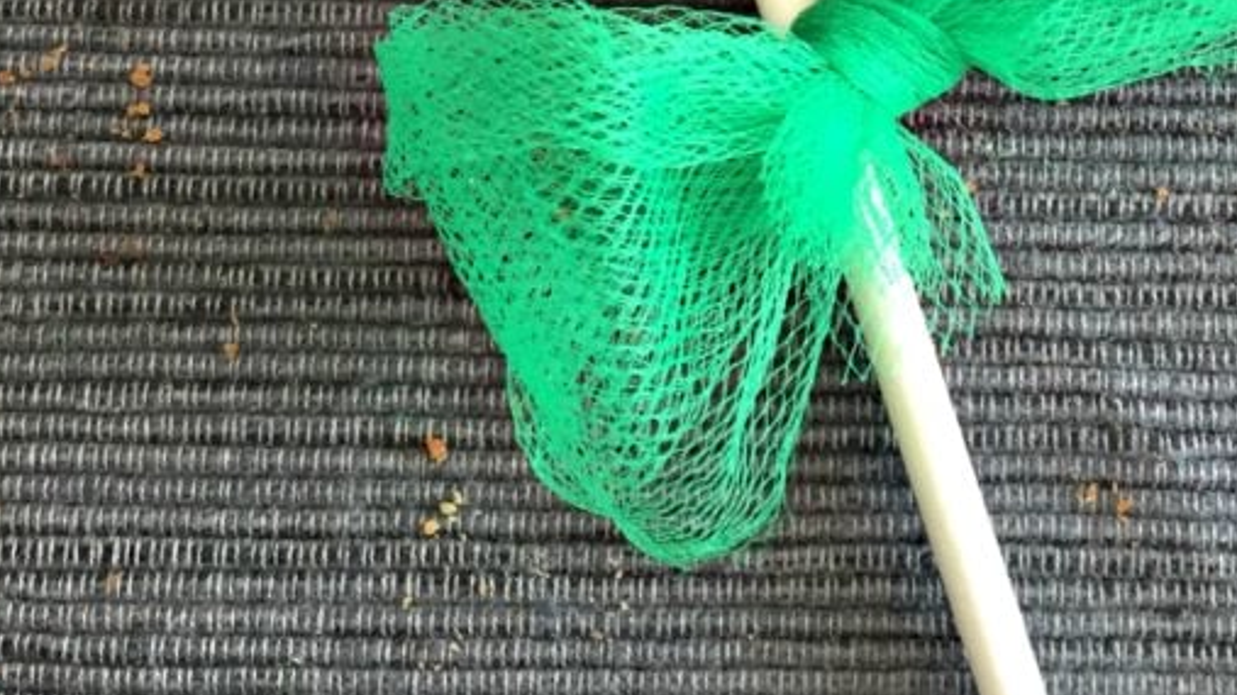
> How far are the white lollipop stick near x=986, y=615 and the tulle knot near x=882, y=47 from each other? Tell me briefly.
Somewhere around 1.7 inches.
